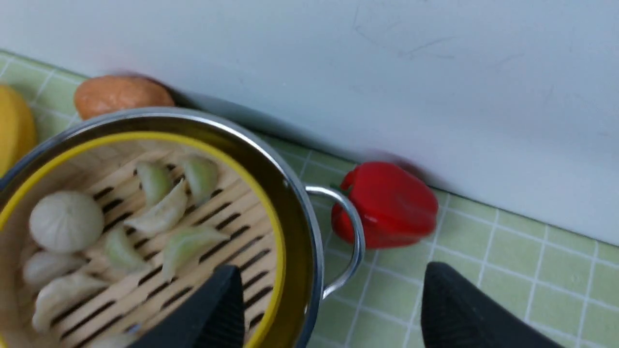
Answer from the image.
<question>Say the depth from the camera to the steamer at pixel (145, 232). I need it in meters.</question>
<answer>Close to 0.30 meters.</answer>
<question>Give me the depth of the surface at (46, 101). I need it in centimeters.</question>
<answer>It's roughly 44 centimeters from the lens.</answer>
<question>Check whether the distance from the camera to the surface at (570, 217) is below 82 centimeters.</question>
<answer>Yes</answer>
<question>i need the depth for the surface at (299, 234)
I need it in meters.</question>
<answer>Looks like 0.33 meters.</answer>
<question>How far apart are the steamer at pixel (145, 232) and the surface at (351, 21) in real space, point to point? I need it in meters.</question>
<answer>Looks like 0.20 meters.</answer>
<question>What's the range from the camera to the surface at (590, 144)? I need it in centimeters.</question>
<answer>That's 27 centimeters.</answer>
